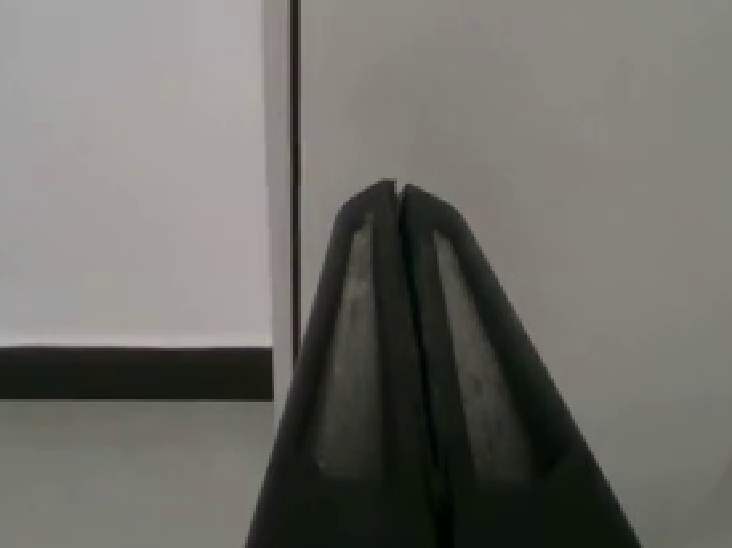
The depth of the point at [672, 341] exceeds that of the closed door at [648, 54] by 11 centimetres.
The distance separating the closed door at [648, 54] and the point at [182, 19] is roughly 35 centimetres.
Looking through the camera, the point at [379, 33] is about 28 centimetres away.
From the viewpoint of this photo, the point at [182, 19] is 56 centimetres away.
